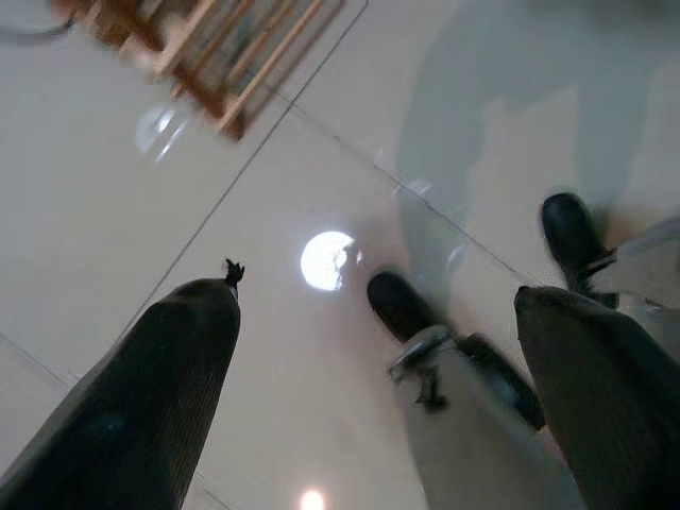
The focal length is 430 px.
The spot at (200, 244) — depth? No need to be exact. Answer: It's about 69 centimetres away.
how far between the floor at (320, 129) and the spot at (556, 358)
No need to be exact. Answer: ~63 centimetres
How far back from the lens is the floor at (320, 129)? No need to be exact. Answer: The floor at (320, 129) sits about 67 centimetres away.
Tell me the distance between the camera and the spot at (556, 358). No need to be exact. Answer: Maybe 9 centimetres.
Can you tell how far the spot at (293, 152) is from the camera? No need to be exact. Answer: Somewhere near 68 centimetres.
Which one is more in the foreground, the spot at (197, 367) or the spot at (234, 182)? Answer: The spot at (197, 367) is the nearer one.
